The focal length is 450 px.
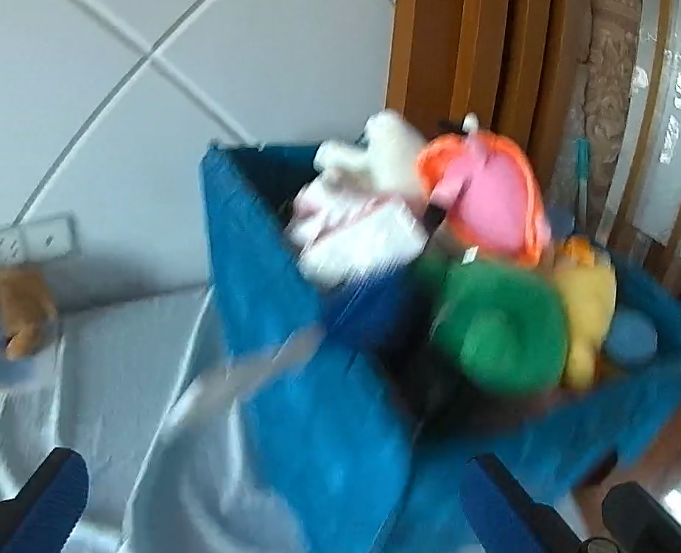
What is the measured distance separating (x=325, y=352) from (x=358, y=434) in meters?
0.058

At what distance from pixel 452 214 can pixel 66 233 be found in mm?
647

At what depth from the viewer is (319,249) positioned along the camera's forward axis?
334 millimetres

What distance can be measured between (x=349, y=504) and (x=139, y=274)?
0.702 metres

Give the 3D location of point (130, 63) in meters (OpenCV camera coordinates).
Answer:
(-0.321, -0.355, 0.619)

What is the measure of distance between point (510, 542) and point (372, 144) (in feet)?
1.594

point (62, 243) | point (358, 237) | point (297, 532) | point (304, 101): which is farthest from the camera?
point (304, 101)

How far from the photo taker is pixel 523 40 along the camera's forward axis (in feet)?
2.618

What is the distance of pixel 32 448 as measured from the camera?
465 mm

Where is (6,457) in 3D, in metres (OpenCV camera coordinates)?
(-0.433, 0.232, 0.441)

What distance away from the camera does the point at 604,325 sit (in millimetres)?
340

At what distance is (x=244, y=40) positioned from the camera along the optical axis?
69.6 cm

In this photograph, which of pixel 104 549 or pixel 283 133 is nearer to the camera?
pixel 104 549

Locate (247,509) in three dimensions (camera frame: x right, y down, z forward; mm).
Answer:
(-100, 266, 463)

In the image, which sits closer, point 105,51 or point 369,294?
point 369,294

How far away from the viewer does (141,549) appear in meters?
0.385

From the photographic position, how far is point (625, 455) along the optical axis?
1.483 ft

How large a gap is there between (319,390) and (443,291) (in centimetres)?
13.1

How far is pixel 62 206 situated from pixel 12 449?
41.7cm

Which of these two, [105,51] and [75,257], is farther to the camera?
[75,257]

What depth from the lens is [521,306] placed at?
29.8 cm

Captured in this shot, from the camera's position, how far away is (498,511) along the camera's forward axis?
9.2cm

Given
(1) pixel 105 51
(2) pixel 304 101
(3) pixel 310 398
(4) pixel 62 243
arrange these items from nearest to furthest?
(3) pixel 310 398 → (1) pixel 105 51 → (4) pixel 62 243 → (2) pixel 304 101
